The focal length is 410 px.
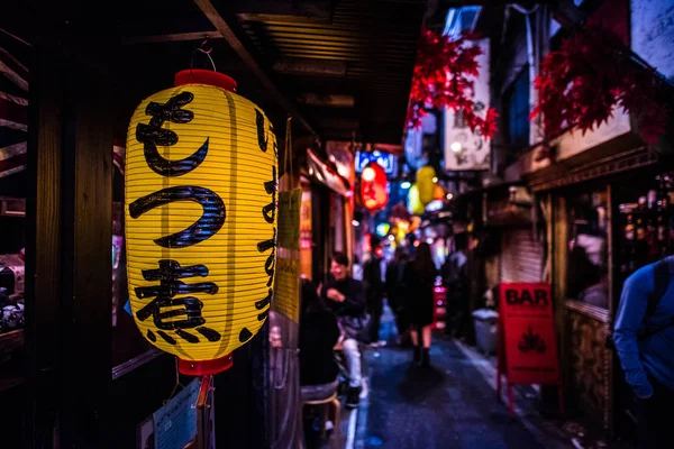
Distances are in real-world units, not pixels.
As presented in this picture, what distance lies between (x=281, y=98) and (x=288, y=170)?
1763mm

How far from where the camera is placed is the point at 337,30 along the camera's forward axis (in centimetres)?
344

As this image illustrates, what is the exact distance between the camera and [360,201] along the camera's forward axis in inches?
436

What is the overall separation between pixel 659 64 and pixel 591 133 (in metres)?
1.20

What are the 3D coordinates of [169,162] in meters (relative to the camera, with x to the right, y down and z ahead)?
(-0.95, -0.35, 2.29)

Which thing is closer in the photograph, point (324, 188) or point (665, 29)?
point (665, 29)

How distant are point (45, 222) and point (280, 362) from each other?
129 inches

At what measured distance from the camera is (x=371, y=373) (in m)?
9.72

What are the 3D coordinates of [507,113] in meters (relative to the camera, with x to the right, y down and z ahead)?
(5.41, -3.51, 12.88)

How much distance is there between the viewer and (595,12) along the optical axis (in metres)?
7.38

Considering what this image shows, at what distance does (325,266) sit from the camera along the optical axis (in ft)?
32.8

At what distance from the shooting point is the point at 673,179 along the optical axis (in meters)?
5.46

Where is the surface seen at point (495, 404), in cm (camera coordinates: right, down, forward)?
(307, 348, 783)

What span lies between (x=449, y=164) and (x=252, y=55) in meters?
9.11

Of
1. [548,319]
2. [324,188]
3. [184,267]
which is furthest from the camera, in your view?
[324,188]

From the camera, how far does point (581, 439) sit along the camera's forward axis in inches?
256

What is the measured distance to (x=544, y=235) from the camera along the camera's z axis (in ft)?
30.5

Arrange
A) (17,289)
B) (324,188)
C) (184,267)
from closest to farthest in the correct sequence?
(184,267) → (17,289) → (324,188)

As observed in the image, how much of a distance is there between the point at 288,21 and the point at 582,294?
305 inches

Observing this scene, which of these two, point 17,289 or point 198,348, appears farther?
point 17,289

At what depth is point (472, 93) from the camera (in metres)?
10.8

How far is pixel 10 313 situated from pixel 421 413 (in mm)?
6606

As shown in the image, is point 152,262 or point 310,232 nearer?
point 152,262
